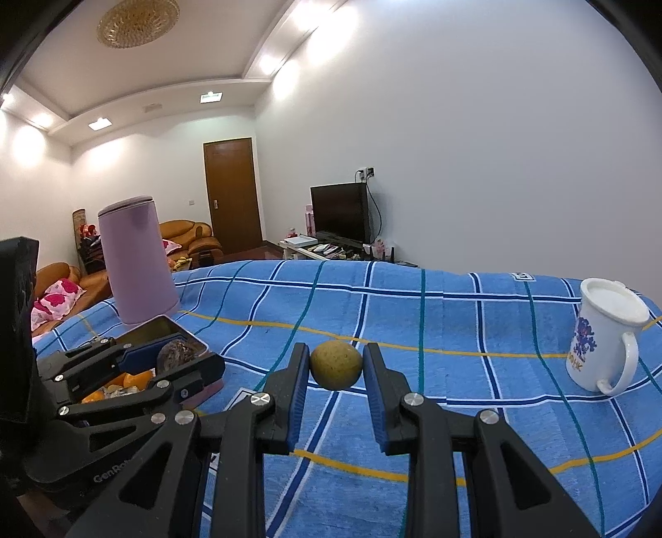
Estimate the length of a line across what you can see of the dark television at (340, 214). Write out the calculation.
Physical size ≈ 42.9 cm
Edge pixels: (338, 184), (343, 237)
Size in the image = sqrt((343 - 338)^2 + (237 - 184)^2) = 53 px
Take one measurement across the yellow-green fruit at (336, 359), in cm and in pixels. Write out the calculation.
Physical size ≈ 2.4 cm
Edge pixels: (336, 339), (336, 390)
Size in the image = 390 - 339 = 51 px
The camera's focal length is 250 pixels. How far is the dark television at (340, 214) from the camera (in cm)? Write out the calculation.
Depth = focal length * physical size / size in the image = 250 * 42.9 / 53 = 202.4 cm
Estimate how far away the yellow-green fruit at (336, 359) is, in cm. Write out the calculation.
Depth = focal length * physical size / size in the image = 250 * 2.4 / 51 = 11.8 cm
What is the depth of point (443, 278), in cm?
32.4
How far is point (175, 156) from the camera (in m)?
3.209
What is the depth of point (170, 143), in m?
3.087
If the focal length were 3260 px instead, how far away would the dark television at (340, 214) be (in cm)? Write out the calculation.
Depth = focal length * physical size / size in the image = 3260 * 42.9 / 53 = 2638.8 cm
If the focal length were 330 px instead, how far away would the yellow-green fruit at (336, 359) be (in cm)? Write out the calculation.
Depth = focal length * physical size / size in the image = 330 * 2.4 / 51 = 15.5 cm
